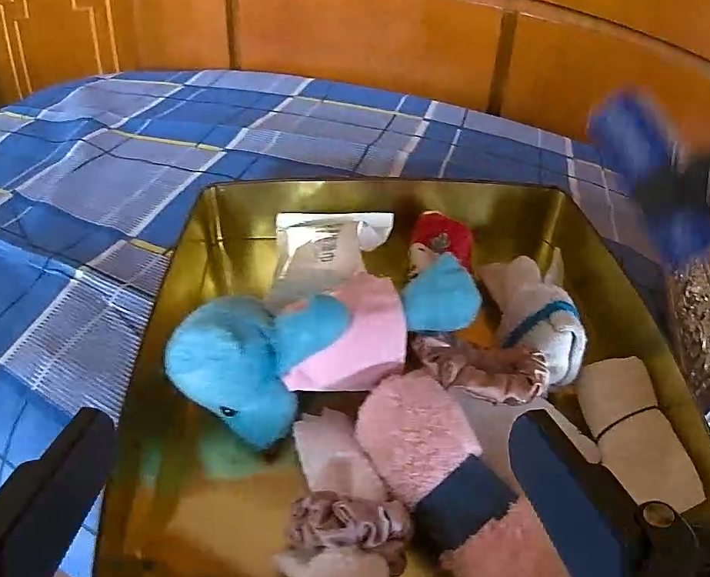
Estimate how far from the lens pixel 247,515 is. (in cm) About 20.4cm.
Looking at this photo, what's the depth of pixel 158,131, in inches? Roughly 19.1in.
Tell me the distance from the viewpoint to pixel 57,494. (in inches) I'd say 2.8in.
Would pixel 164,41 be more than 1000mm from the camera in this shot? No
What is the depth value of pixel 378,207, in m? The camera is 0.344m from pixel 378,207.
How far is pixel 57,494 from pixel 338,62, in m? Roughly 0.634m in a straight line.
